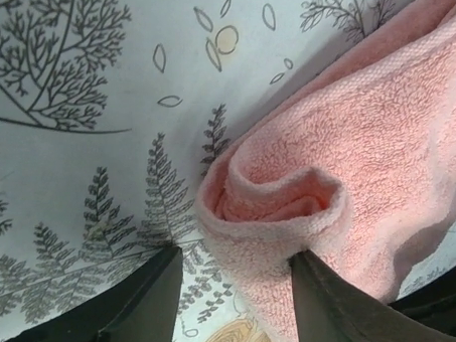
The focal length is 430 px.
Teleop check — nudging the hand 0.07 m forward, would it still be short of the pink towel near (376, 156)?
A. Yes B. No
B. No
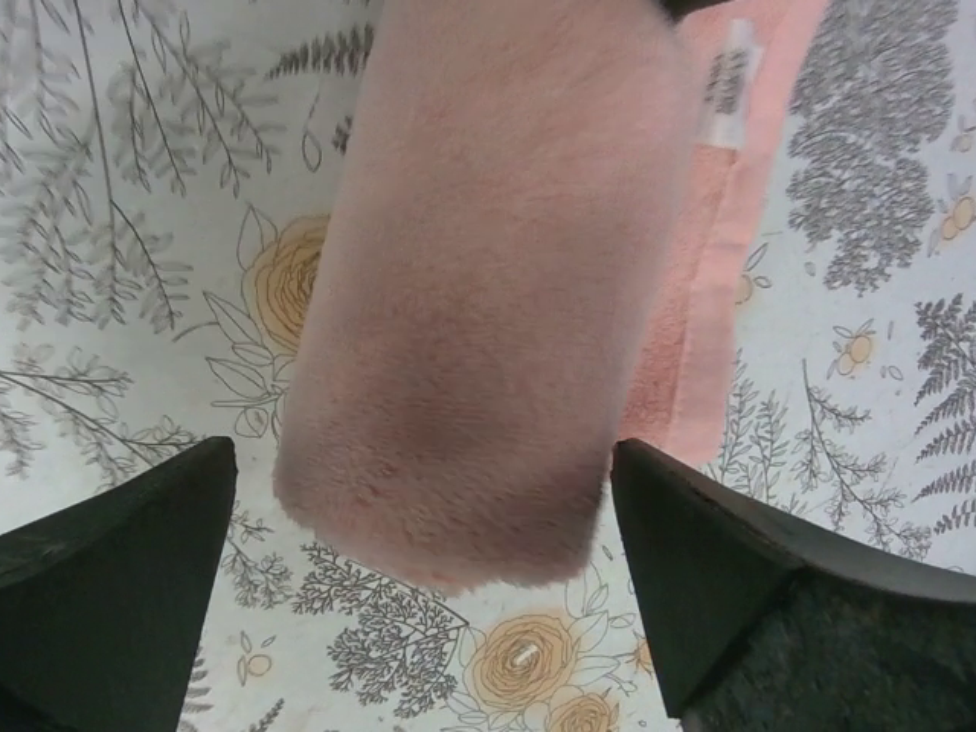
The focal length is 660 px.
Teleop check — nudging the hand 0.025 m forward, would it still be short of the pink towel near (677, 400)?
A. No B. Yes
B. Yes
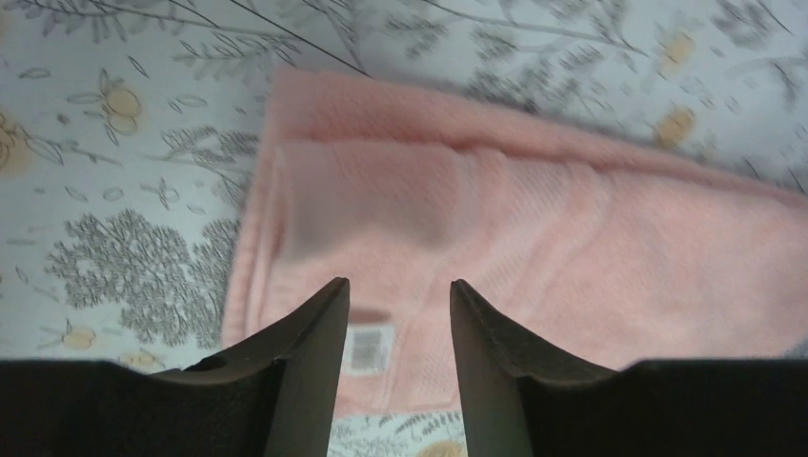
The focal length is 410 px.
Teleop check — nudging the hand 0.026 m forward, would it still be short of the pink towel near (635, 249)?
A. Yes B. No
A. Yes
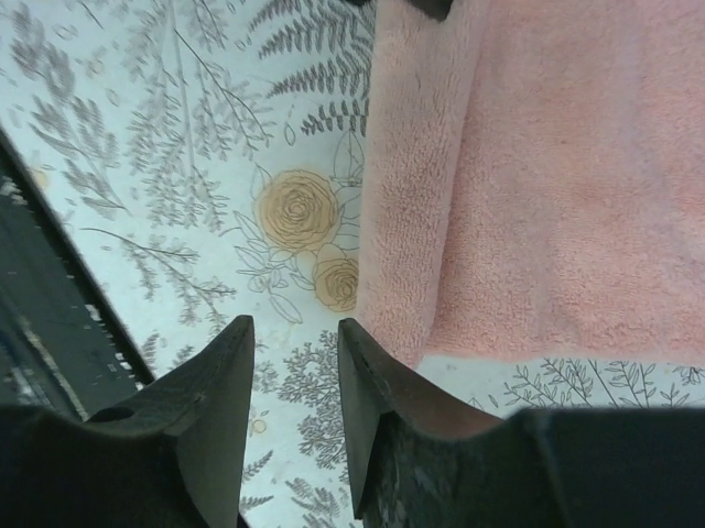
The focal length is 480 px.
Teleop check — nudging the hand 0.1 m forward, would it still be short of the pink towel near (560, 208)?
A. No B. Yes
A. No
